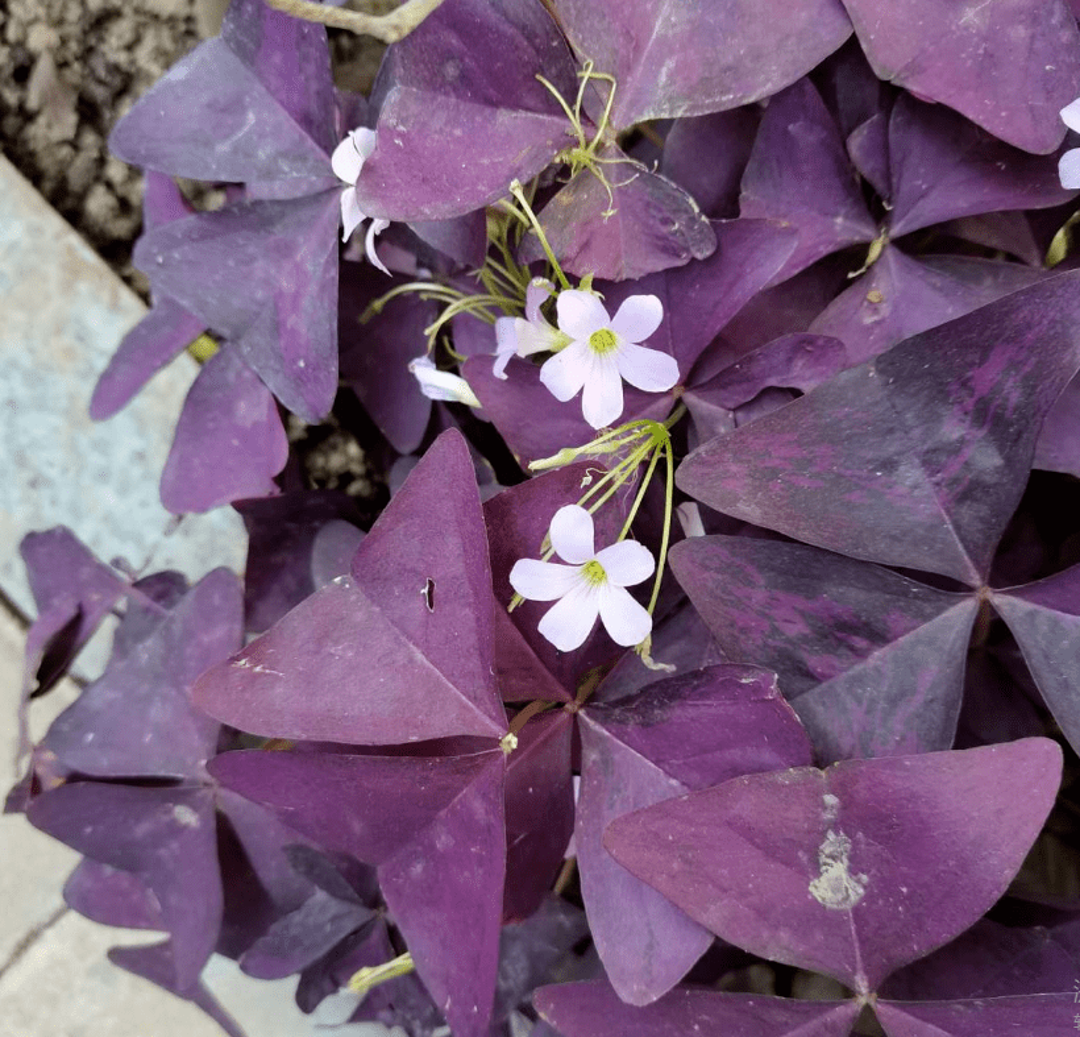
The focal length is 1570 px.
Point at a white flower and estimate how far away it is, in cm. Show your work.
Pixel: (586, 584)
Opposite edges: (551, 539), (643, 639)
Apparent span = sqrt((643 - 551)^2 + (639 - 539)^2) = 136 px
Real span ≈ 1.8 cm
Distance from the camera = focal length * real span / apparent span = 1570 * 1.8 / 136 = 20.8 cm
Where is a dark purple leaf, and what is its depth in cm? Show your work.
Pixel: (850, 853)
Opposite edges: (640, 876), (1039, 825)
Apparent span = sqrt((1039 - 640)^2 + (876 - 825)^2) = 402 px
Real span ≈ 5.4 cm
Distance from the camera = focal length * real span / apparent span = 1570 * 5.4 / 402 = 21.1 cm
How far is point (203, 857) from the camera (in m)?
0.253
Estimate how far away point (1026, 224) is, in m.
0.240
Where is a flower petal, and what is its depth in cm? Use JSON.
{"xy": [602, 392], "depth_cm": 21.3}
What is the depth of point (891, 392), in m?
0.211
